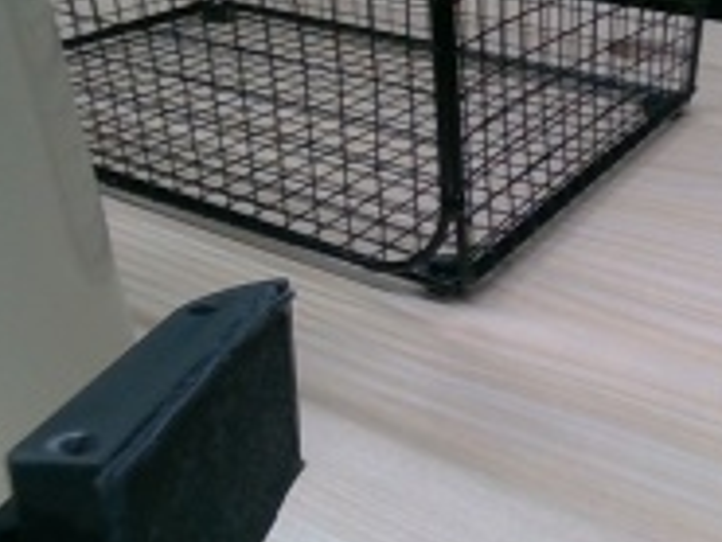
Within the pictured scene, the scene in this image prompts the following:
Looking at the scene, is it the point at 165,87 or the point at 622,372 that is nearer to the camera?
the point at 622,372

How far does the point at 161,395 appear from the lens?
2.99 inches

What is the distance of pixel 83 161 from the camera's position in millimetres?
185

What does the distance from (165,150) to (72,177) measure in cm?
21.0

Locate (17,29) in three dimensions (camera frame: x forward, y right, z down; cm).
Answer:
(16.0, -5.7, -4.2)

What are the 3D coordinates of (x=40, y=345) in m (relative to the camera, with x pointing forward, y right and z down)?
(0.177, -0.059, 0.014)

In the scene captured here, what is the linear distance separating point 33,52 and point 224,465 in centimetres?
10.8

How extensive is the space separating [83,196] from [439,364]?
0.106 metres

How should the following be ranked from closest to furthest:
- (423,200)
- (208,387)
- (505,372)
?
(208,387)
(505,372)
(423,200)

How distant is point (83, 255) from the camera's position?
0.184 metres

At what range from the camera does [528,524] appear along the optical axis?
0.190 metres

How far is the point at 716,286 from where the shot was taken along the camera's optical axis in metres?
0.262

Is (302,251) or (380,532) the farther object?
(302,251)

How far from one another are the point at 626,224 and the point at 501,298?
2.67 inches

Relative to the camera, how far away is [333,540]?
0.194 m

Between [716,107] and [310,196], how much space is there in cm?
20.7

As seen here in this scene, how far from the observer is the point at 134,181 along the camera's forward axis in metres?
0.341

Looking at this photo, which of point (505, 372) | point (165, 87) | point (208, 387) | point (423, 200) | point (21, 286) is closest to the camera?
point (208, 387)

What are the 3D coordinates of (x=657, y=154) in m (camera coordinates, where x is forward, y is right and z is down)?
(0.351, 0.128, -0.051)

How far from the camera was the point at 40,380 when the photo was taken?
7.03 inches

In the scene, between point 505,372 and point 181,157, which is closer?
point 505,372

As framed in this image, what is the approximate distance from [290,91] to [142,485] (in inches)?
15.35

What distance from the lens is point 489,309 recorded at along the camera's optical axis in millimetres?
264
